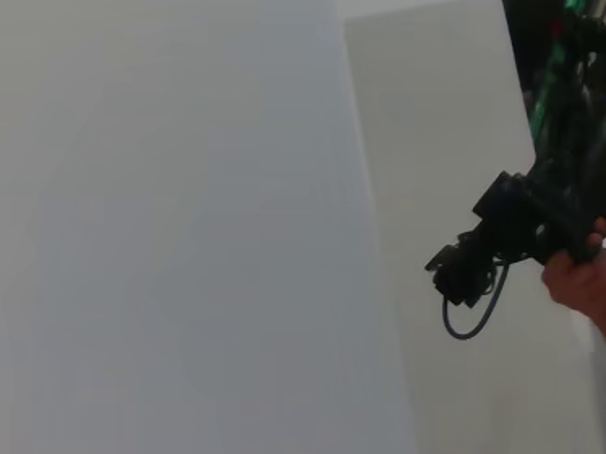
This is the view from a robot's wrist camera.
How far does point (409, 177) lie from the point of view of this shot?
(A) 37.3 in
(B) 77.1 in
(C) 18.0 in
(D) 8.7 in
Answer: B
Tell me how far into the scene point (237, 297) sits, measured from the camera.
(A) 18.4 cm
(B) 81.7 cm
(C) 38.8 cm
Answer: B
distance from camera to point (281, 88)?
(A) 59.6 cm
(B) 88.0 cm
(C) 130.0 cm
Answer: B
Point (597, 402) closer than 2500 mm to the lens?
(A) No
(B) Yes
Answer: B
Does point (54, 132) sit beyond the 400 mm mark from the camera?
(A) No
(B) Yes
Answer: B
